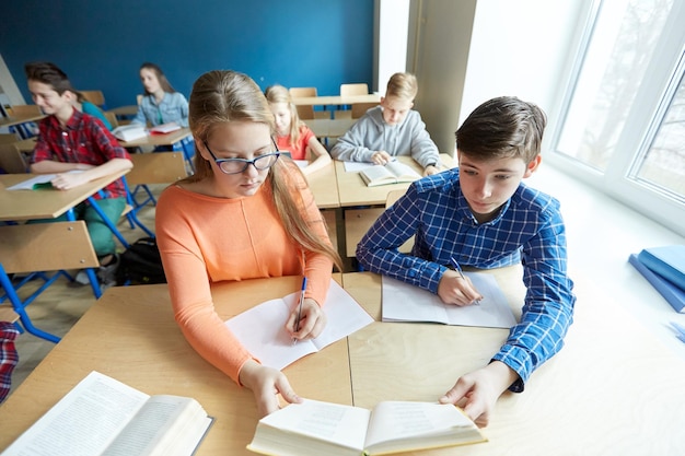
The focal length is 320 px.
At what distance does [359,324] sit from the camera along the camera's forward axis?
75cm

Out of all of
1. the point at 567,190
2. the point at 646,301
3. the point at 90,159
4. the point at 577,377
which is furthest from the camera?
the point at 90,159

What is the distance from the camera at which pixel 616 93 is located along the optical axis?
142cm

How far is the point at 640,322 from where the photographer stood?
2.79 ft

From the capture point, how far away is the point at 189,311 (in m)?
0.73

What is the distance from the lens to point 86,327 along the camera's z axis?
773 millimetres

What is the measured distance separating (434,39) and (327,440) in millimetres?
2470

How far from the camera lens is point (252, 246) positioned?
945 mm

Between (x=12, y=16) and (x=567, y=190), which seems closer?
(x=567, y=190)

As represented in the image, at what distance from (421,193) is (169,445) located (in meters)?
0.82

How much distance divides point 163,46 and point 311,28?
223 centimetres

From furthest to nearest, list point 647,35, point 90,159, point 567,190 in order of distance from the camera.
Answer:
point 90,159 > point 567,190 > point 647,35

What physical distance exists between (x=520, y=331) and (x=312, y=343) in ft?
1.47

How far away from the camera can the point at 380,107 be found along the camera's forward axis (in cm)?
228

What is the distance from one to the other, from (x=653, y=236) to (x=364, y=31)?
466 centimetres

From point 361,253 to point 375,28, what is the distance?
14.7 ft

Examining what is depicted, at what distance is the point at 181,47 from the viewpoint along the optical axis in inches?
186

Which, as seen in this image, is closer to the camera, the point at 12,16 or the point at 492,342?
the point at 492,342

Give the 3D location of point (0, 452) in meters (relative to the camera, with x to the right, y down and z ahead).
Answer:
(-0.56, 0.37, 0.52)

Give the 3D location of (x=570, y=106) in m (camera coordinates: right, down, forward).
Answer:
(1.25, -0.66, 1.72)

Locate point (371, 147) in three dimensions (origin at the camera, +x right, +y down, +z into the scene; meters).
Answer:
(0.21, -0.57, 2.23)

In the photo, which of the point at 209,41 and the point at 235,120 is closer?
the point at 235,120

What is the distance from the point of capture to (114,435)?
1.70 feet
